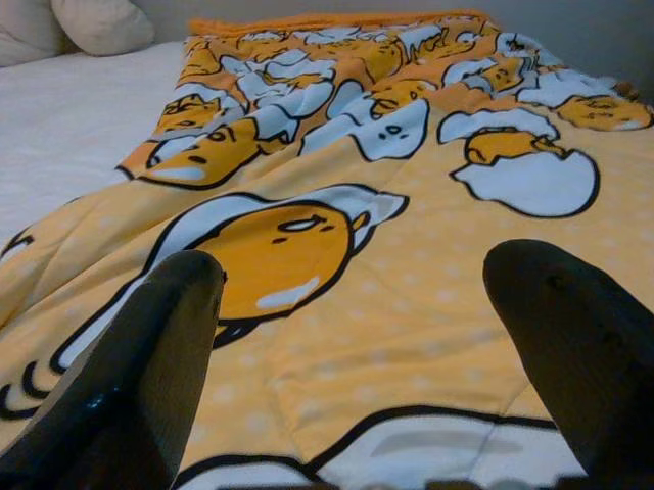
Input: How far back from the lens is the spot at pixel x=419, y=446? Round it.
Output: Around 21 cm.
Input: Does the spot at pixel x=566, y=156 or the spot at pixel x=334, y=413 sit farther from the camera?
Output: The spot at pixel x=566, y=156.
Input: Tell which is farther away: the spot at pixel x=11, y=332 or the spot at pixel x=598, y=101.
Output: The spot at pixel x=598, y=101.
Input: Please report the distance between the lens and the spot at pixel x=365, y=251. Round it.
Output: Around 32 cm.
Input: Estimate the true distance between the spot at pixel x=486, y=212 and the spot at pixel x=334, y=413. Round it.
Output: Around 22 cm.
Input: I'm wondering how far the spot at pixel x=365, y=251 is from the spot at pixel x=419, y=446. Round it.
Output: Around 15 cm.
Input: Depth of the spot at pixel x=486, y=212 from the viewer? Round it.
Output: Around 35 cm.
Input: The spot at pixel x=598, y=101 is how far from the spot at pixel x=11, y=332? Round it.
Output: Around 65 cm.
